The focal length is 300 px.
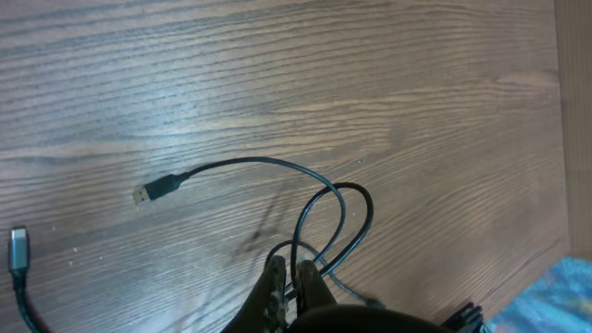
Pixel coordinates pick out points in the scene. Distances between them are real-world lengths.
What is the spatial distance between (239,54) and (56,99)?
0.158m

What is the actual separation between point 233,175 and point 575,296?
91.8cm

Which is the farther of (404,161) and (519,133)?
(519,133)

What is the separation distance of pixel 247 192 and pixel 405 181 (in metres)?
0.234

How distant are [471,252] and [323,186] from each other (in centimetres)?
33.0

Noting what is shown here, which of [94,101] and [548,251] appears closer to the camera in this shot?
[94,101]

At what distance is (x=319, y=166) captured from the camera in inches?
13.83

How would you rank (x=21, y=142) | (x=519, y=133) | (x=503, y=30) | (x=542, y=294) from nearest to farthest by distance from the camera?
1. (x=21, y=142)
2. (x=503, y=30)
3. (x=519, y=133)
4. (x=542, y=294)

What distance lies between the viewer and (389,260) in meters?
0.412

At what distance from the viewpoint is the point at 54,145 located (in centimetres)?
23.0

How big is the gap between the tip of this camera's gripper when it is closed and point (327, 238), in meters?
0.272

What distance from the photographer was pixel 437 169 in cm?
45.6

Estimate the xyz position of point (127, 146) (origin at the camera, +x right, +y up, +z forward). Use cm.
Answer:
(-14.5, 1.7, 25.5)

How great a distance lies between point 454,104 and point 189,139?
1.335ft

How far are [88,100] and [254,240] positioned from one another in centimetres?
19.5

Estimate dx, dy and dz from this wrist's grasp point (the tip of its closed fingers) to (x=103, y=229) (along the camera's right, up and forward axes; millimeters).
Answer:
(-160, -19, 152)

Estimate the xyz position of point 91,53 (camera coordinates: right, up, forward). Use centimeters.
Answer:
(-16.6, 9.2, 24.0)

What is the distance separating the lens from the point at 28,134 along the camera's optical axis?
22.3cm

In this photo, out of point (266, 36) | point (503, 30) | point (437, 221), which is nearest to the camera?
point (266, 36)

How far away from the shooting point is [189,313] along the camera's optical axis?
0.283 metres

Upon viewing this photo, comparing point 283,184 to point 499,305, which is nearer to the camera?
point 283,184

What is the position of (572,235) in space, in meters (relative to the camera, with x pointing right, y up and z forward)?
(0.648, -0.161, 0.702)

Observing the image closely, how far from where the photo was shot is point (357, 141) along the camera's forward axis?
0.379 meters

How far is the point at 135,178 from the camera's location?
258 millimetres

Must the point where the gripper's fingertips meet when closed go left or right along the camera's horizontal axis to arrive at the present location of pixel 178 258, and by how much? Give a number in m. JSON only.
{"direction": "left", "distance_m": 0.109}

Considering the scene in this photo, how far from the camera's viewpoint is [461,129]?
0.484 meters

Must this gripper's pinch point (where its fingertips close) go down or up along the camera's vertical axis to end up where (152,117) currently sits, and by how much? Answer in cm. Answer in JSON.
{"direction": "up", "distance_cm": 7.7}
